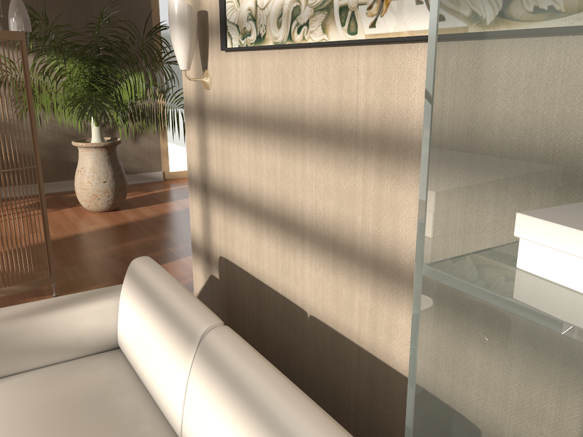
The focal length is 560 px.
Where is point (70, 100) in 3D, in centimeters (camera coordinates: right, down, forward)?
(-219, -117, 556)

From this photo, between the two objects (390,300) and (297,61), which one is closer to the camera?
(390,300)

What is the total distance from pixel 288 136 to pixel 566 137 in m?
1.35

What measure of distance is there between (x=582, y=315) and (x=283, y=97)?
155 cm

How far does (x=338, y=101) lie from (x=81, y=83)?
177 inches

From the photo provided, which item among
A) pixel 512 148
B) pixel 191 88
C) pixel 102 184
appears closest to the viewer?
pixel 512 148

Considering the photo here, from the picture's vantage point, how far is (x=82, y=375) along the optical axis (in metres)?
1.98

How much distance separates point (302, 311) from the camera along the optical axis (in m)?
1.93

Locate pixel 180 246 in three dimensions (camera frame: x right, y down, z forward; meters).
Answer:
(-0.93, 0.24, 4.66)

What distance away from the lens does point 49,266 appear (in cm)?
360

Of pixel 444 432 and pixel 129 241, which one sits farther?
pixel 129 241

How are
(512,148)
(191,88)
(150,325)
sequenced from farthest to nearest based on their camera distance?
1. (191,88)
2. (150,325)
3. (512,148)

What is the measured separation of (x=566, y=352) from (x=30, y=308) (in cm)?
195

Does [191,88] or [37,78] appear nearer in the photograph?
[191,88]

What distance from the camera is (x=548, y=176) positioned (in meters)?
0.54

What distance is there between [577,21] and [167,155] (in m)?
7.12

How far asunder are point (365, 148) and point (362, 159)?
0.11ft

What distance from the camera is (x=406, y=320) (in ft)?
4.80

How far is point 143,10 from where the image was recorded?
6774 mm

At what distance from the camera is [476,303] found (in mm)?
522

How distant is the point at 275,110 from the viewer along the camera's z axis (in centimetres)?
189

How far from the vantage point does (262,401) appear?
127 centimetres

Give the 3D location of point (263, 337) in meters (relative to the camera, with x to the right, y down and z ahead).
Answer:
(-0.11, 0.48, 2.22)
